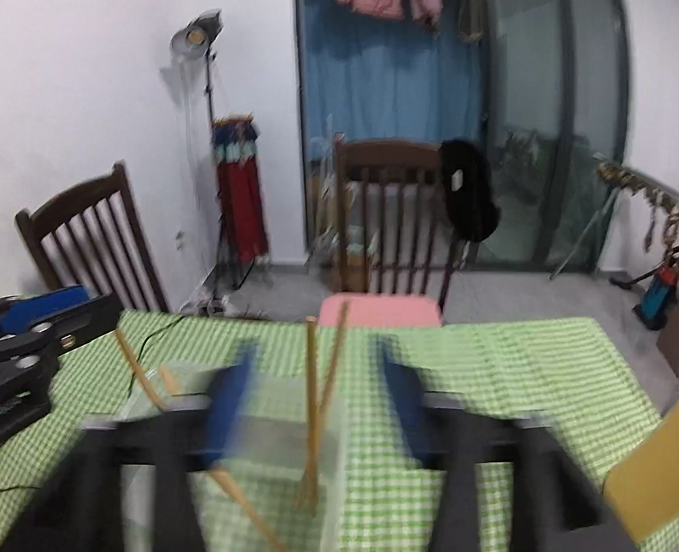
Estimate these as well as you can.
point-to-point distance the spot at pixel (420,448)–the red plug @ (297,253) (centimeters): Not in view
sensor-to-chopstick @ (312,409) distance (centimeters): 18.1
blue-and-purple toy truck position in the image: Not in this picture
